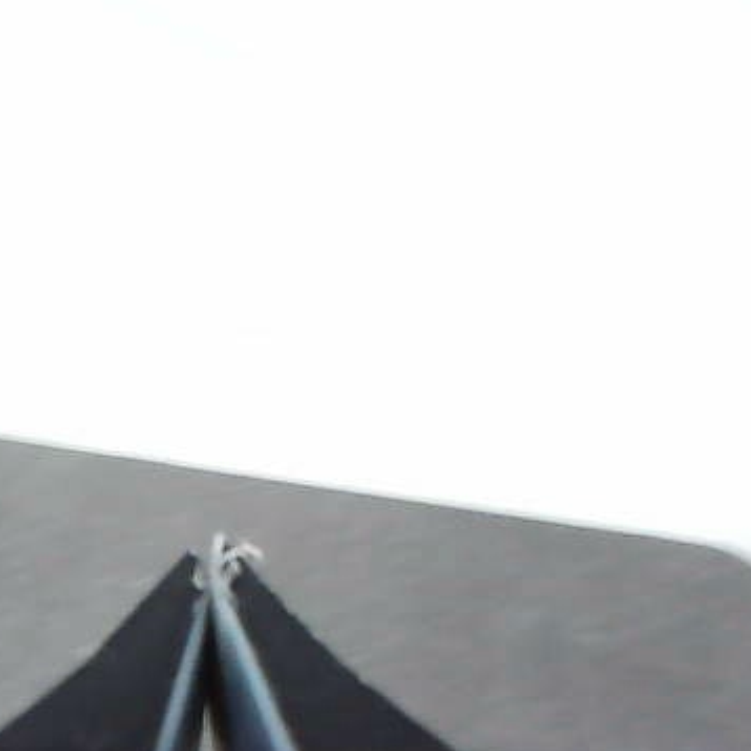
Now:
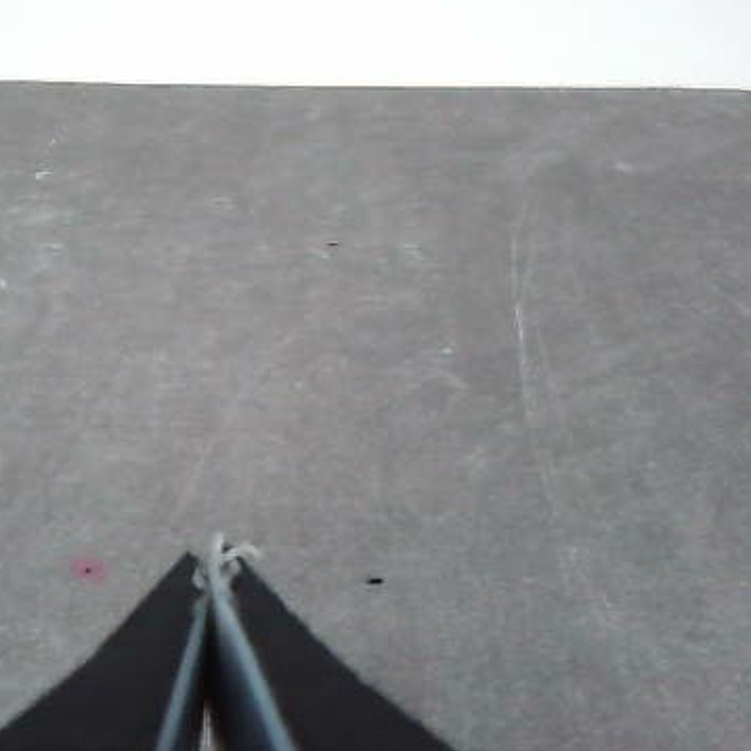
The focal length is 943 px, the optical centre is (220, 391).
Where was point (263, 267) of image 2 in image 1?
hidden
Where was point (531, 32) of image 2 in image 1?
[555, 477]
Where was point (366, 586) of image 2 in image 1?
out of view
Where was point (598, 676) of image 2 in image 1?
out of view
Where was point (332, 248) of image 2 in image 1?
hidden
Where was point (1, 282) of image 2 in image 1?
hidden
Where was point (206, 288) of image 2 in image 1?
hidden
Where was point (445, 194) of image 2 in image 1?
[461, 646]
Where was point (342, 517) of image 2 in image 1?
out of view
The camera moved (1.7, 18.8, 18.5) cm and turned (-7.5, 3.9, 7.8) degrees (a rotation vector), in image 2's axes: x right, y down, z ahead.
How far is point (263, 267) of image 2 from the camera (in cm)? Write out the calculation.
Same point in image 1: hidden, so can't triangulate
Depth ≈ 47.0 cm
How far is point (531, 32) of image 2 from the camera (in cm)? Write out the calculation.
Same point in image 1: (555, 477)
Lens distortion: small
Without the rotation = (555, 477) rotated by (7.5, -3.9, -7.8) degrees = (484, 312)
Disparity in y = 312 - 32 = 280 px
Pixels from centre = 312 - 391 = -79 px
Depth = (focal length * move down - pixels from centre * move ahead) / disparity = (943 * 18.8 - (-79) * 18.5) / 280 = (17728.4 - (-1461.5)) / 280 = 19189.9 / 280 = 68.5 cm
